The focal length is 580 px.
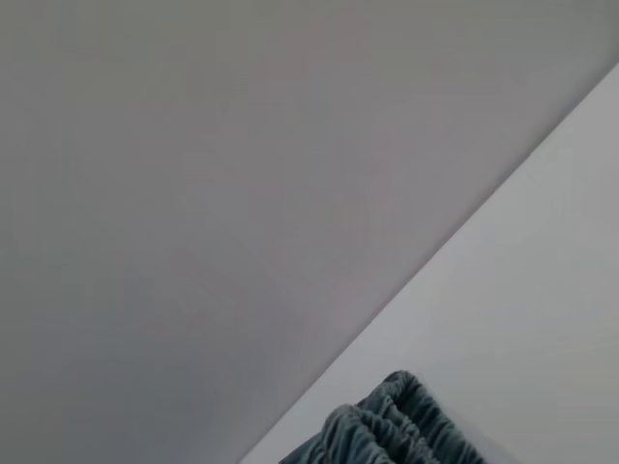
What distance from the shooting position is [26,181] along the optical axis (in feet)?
0.89

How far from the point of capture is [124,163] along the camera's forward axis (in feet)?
0.92

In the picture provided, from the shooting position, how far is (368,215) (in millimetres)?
337

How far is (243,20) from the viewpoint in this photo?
0.27 m

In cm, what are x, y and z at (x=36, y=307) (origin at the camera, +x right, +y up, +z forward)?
(-14.3, -3.8, 30.2)

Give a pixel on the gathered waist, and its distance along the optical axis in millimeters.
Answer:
(397, 425), 242 millimeters

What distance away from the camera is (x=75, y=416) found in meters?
0.34

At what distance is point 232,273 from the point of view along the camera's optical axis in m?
0.33

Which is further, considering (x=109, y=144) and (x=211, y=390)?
(x=211, y=390)

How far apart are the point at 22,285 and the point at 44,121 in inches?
3.41

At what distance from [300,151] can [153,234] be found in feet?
0.29

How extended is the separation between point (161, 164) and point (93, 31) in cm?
6.6

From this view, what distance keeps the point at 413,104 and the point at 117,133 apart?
15.1cm

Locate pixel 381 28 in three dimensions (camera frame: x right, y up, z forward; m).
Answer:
(0.032, 0.100, 0.289)

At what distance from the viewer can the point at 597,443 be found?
0.697ft

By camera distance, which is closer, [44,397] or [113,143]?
[113,143]

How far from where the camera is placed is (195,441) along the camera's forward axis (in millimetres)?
375
